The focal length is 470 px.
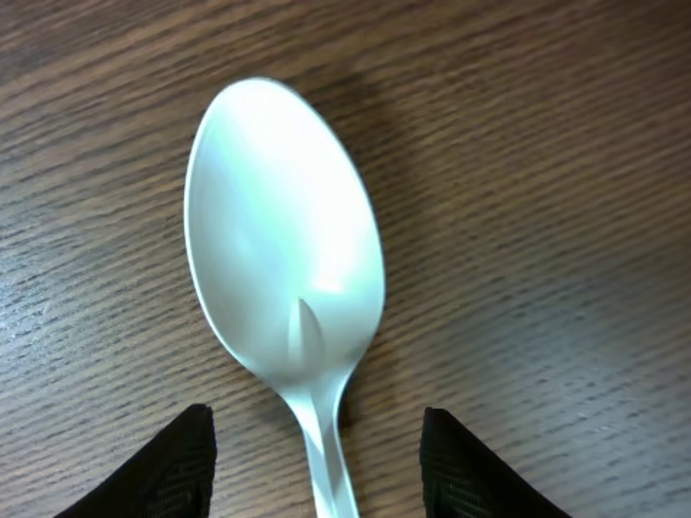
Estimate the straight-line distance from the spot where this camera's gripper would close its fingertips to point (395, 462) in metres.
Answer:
0.029

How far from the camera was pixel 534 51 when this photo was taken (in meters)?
0.099

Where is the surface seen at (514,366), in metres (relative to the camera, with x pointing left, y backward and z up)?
(-0.039, -0.110, -0.025)

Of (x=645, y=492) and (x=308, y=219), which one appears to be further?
(x=645, y=492)

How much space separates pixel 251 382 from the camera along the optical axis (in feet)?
0.353

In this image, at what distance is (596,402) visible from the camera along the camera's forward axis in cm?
11.3

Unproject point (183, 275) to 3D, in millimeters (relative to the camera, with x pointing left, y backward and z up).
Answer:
(36, -103, -4)

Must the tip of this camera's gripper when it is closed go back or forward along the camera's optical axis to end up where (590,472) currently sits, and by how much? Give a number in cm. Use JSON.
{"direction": "forward", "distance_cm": 2.1}

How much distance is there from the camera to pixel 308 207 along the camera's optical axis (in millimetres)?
93

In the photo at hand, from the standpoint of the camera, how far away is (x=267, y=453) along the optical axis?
111 millimetres

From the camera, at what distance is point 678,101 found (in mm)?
102

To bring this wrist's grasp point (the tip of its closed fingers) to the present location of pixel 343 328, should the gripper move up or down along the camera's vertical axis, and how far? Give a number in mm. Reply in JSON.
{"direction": "up", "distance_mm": 20}

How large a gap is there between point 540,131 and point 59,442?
0.432 feet

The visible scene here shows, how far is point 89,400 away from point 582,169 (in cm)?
12.3

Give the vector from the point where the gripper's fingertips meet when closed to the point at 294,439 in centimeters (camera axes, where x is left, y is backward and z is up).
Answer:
(0.6, -1.6, -0.9)

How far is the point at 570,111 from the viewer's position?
0.332ft

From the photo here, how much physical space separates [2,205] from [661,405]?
0.158 meters

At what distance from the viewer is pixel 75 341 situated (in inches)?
4.10

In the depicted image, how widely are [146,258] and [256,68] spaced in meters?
0.048

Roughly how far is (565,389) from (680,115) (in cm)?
6.5

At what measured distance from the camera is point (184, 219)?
92 mm

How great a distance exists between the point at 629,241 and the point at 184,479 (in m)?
0.103

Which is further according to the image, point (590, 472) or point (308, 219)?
point (590, 472)

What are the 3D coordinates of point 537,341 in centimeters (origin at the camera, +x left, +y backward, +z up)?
(-4.4, -10.9, -1.9)
